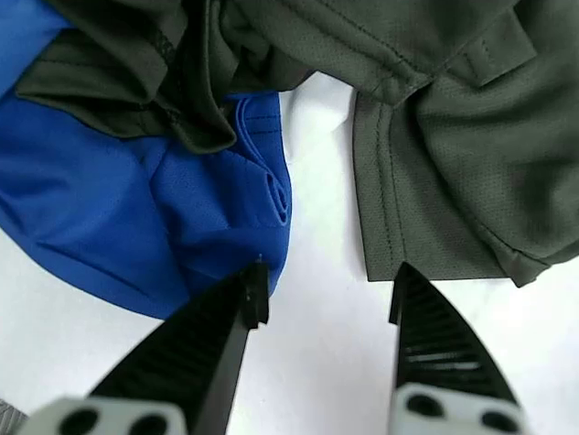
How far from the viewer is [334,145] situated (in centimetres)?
18.1

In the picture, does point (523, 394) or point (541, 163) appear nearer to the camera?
point (541, 163)

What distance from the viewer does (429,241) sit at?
0.171m

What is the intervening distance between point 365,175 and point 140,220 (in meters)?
0.093

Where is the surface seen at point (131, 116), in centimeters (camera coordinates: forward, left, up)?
(15.5, 5.9, 3.8)

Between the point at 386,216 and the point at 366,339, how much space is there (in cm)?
6.0

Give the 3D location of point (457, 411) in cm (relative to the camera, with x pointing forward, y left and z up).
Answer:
(7.3, -3.0, -3.4)

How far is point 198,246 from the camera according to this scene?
6.96 inches

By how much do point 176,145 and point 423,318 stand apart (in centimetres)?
12.0

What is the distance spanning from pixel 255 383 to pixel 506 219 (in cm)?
13.6

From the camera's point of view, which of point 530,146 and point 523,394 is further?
point 523,394

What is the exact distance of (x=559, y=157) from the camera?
13.7 cm

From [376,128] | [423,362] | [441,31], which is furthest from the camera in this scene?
[376,128]

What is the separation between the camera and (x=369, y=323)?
19.1 cm

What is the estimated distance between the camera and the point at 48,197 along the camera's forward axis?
14.1cm

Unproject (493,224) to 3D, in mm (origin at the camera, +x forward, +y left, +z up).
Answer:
(152, -75, -3)

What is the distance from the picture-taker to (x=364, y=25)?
11.8 centimetres

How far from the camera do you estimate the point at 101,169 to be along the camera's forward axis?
15.2 cm

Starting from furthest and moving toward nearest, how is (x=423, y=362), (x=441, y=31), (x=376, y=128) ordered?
(x=376, y=128)
(x=441, y=31)
(x=423, y=362)

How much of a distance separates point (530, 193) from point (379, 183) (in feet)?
0.179

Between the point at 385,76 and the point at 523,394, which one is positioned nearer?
the point at 385,76

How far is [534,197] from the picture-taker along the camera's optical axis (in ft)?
0.464

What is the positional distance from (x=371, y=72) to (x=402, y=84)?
0.035 feet
